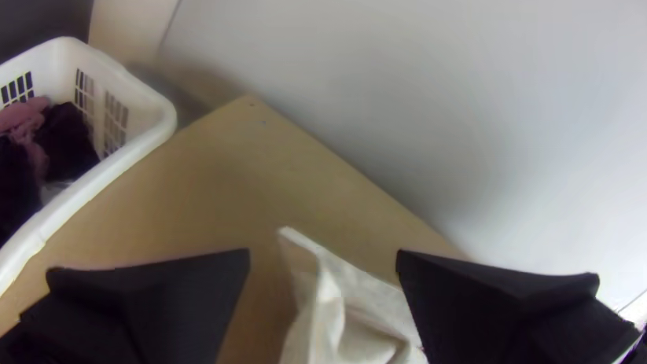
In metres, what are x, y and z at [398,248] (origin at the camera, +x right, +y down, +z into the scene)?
(0.108, 0.095, 0.375)

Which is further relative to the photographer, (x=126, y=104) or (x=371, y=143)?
(x=371, y=143)

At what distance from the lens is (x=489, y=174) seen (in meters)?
0.49

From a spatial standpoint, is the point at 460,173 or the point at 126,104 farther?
the point at 460,173

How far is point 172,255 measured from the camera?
0.678 ft

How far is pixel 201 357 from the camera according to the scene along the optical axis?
0.07 metres

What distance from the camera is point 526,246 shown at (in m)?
0.53

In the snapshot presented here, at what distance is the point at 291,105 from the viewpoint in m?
0.56

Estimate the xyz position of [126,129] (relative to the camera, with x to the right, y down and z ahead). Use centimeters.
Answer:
(-29.2, -8.0, 32.1)

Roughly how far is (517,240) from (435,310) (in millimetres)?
638

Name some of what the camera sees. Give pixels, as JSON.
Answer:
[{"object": "pink cloth", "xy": [19, 120]}]

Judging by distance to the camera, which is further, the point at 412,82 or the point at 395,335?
the point at 412,82

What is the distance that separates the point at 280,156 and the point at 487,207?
457 mm

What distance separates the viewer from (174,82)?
0.63 metres

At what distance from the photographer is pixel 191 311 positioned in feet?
0.21

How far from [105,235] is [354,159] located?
0.48 m

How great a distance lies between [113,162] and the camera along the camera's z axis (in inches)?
8.25

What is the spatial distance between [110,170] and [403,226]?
0.41 m
